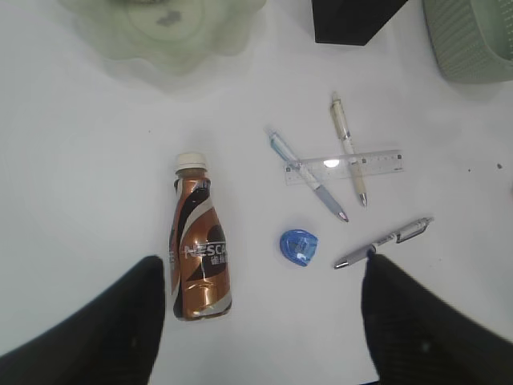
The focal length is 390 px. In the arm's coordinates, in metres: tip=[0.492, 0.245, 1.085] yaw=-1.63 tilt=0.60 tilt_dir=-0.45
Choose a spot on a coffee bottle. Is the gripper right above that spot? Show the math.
Coffee bottle: pixel (198, 241)
Spot straight below the gripper: (188, 261)
Error right in the picture ≈ 0.008 m
Error up in the picture ≈ 0.019 m
Picture right, in the arm's axes = (cos(yaw), sin(yaw)) = (cos(-1.63), sin(-1.63)) = (-0.059, -0.998)
Picture up, in the arm's axes = (-sin(yaw), cos(yaw)) = (0.998, -0.059)
Move = error right × picture right + error up × picture up = 0.008 × (-0.059, -0.998) + 0.019 × (0.998, -0.059) = (0.018, -0.009) m
New position = tip + move = (0.492, 0.245) + (0.018, -0.009) = (0.510, 0.236) m
Distance to move = √(0.018² + (-0.009)²) = 0.02012 m
Lined up (within 0.02 m)? 0.02012 ≥ 0.02, so no
